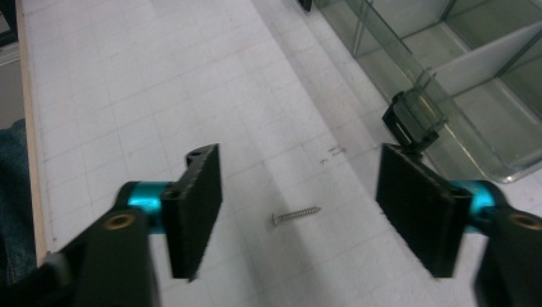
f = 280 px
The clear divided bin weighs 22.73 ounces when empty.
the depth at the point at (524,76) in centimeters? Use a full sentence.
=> From the lens, the point at (524,76) is about 14.2 cm away.
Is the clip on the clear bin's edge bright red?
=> Black
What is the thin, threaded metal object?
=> Screw
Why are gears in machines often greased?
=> Grease reduces friction and wear between the gear teeth.
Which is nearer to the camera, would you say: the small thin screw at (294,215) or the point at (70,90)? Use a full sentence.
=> From the camera's viewpoint, the closer of the small thin screw at (294,215) and the point at (70,90) is the small thin screw at (294,215).
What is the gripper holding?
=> The gripper isn't holding anything; its jaws are open.
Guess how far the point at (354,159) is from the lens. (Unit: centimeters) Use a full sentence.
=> Seen from the camera, the point at (354,159) lies at a depth of 14.8 cm.
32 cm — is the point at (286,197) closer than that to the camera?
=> Yes.
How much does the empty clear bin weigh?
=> The empty clear bin weighs 22.73 ounces.
